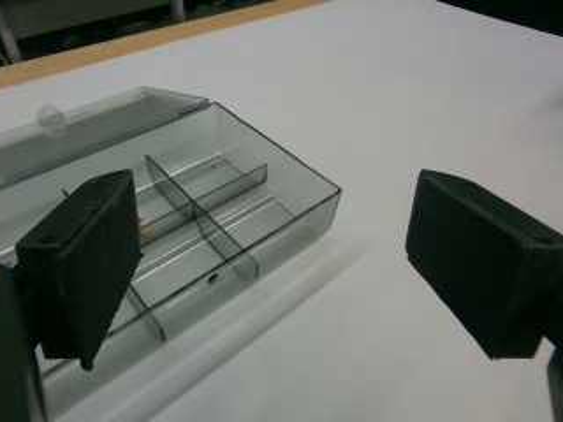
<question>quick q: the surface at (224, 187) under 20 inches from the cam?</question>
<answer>yes</answer>
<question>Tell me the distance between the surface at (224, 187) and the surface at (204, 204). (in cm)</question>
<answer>about 1.7 centimeters</answer>
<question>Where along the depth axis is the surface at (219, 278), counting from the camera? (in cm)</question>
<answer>about 18.5 centimeters</answer>
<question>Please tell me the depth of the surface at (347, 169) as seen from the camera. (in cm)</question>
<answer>about 31.1 centimeters</answer>
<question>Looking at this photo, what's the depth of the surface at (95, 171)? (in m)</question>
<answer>about 0.239 meters</answer>
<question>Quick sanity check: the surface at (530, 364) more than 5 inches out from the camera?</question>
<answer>yes</answer>
